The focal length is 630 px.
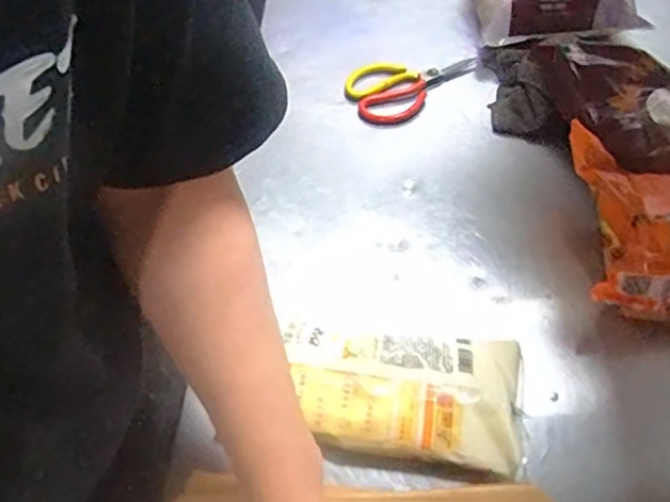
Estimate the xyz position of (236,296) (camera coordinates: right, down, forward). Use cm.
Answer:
(-6.6, 3.0, 43.7)

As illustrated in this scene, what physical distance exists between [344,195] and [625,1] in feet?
1.57

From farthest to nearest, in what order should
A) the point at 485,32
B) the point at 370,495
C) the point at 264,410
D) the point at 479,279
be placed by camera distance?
the point at 485,32 > the point at 479,279 > the point at 370,495 > the point at 264,410

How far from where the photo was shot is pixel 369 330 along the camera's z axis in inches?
24.07

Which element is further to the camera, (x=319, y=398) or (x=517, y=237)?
(x=517, y=237)

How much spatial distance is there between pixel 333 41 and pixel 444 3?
176mm

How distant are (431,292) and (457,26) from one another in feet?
1.43

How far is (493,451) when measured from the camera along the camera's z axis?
0.54 m

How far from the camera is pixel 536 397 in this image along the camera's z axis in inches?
23.33

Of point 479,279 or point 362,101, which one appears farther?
point 362,101

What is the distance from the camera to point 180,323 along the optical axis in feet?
1.44

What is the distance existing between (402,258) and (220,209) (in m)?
0.30

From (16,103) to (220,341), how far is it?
9.32 inches

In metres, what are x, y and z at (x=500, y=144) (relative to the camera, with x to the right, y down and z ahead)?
(0.207, -0.133, 0.773)

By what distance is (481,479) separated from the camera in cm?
53.2

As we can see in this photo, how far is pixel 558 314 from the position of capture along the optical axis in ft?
2.10

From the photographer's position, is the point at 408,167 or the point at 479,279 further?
the point at 408,167

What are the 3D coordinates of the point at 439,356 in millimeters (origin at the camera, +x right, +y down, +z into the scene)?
(94, 95, 577)

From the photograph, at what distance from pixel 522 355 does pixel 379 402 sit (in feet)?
0.52

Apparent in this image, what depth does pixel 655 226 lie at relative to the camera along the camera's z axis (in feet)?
1.90

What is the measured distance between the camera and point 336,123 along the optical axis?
31.23 inches

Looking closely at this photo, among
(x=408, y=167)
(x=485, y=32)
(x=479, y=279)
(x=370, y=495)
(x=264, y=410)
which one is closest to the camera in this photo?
(x=264, y=410)

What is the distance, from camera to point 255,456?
436 mm
